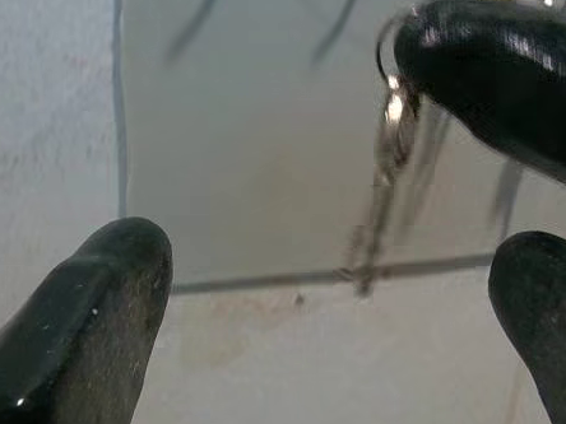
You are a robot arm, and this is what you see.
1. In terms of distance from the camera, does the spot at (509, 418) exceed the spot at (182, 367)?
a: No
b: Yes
b
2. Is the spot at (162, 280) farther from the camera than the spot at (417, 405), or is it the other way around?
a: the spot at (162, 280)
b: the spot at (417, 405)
b
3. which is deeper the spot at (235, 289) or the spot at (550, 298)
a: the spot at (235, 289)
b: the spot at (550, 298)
a
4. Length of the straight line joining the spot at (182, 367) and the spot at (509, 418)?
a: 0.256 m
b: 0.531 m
a
